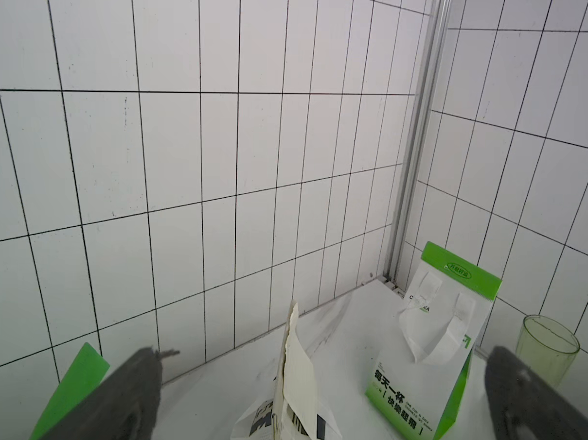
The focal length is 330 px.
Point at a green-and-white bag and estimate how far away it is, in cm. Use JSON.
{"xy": [422, 363], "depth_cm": 48.8}
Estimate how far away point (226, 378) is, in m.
0.564
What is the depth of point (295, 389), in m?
0.343
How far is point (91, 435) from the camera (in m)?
0.069
